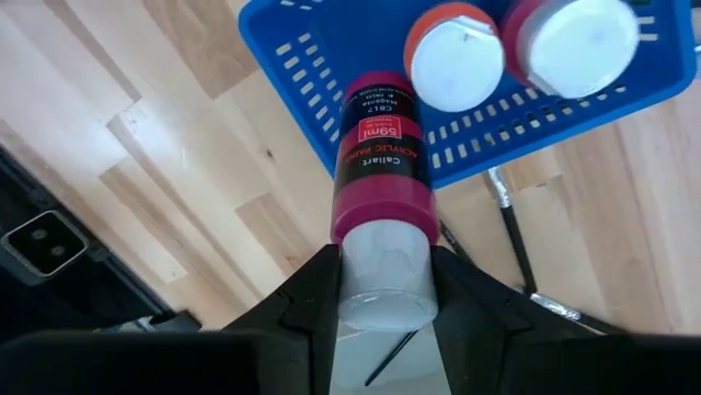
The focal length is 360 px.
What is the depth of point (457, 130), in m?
0.20
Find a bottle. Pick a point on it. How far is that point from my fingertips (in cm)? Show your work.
Where the fingertips would meet: at (385, 260), depth ≈ 10.9 cm
Bottle: at (386, 219), depth ≈ 10.1 cm
Ahead = object depth - fingertip depth = 10.1 - 10.9 = -0.8 cm
Right of the fingertips ≈ -0.1 cm
Down from the fingertips ≈ -1.3 cm
Distance = sqrt(ahead^2 + right^2 + down^2) = sqrt((-0.8)^2 + (-0.1)^2 + (-1.3)^2) = 1.5 cm
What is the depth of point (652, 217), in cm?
22.6
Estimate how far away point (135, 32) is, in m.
0.22
